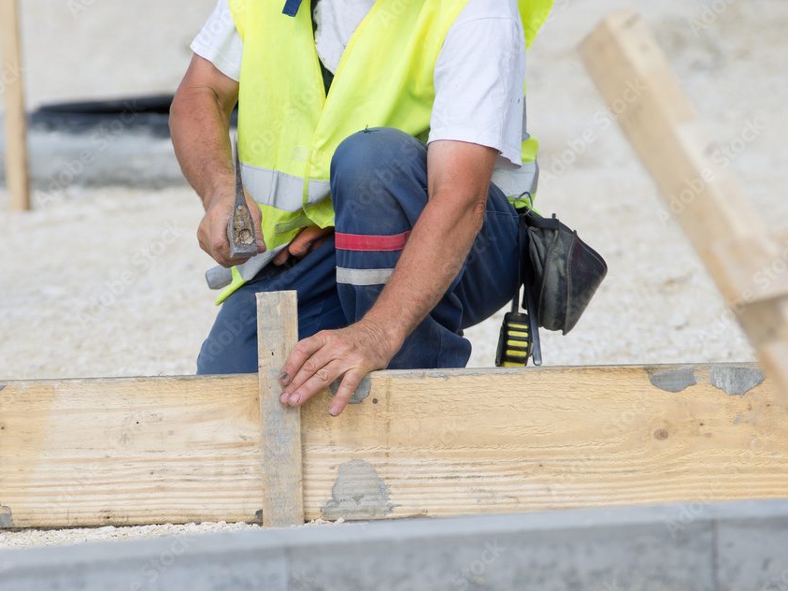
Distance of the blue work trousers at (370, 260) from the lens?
~1.97 m
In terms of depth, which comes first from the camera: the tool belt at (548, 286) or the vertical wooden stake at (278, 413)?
The vertical wooden stake
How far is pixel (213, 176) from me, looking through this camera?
~2.12 m
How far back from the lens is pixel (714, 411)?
~1.86 m
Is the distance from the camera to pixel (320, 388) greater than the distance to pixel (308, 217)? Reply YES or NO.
NO
